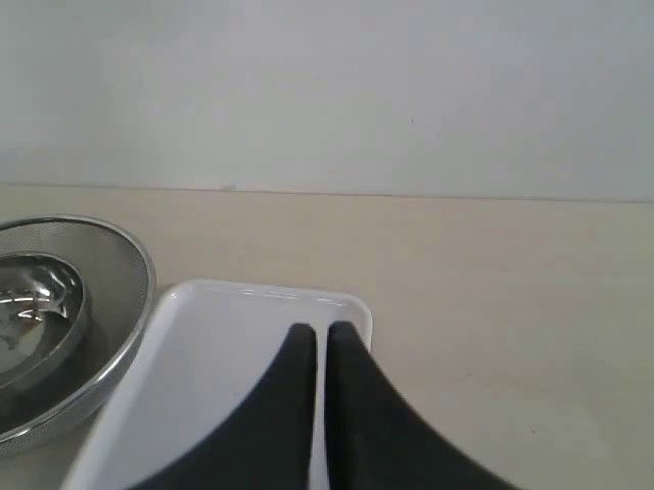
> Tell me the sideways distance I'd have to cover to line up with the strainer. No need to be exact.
left 7 inches
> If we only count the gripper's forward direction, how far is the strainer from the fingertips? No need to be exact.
around 12 inches
